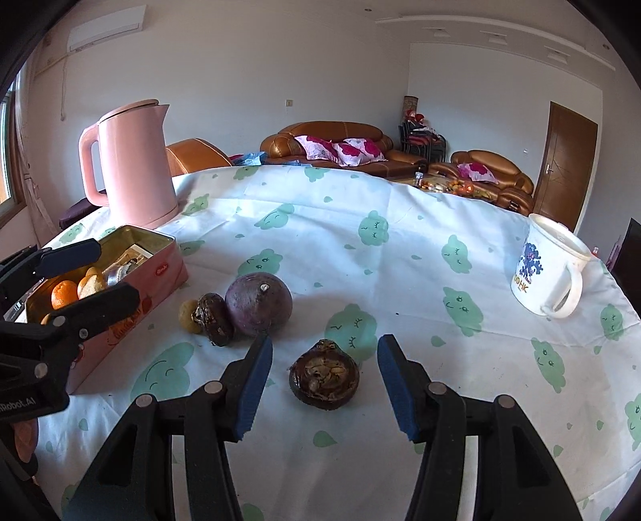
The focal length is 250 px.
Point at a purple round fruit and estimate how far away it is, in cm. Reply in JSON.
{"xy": [259, 299], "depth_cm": 16.0}
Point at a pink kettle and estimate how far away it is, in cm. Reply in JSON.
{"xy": [141, 194], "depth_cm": 31.1}
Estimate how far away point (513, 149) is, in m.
2.546
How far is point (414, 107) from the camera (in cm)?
345.5
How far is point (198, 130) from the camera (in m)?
1.897
